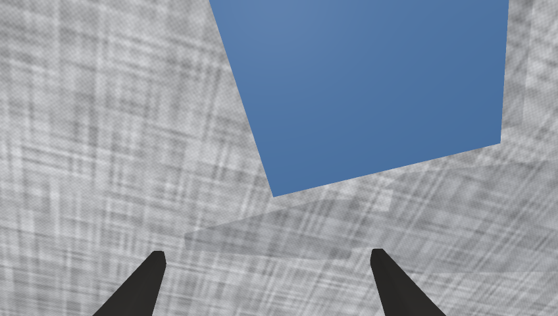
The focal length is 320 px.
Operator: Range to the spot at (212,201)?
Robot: 9.6 cm
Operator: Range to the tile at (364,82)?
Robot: 7.2 cm
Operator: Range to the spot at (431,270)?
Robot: 11.1 cm
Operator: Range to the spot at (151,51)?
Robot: 7.6 cm
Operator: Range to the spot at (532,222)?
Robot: 10.3 cm
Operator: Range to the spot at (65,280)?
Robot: 10.9 cm
